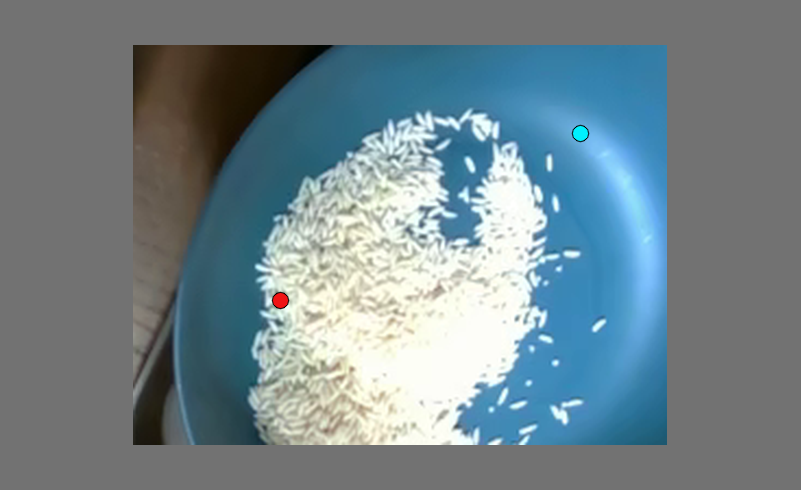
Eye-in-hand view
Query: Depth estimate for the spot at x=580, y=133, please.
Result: 26.2 cm
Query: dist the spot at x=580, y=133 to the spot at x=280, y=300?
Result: 11.8 cm
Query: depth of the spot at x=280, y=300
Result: 23.9 cm
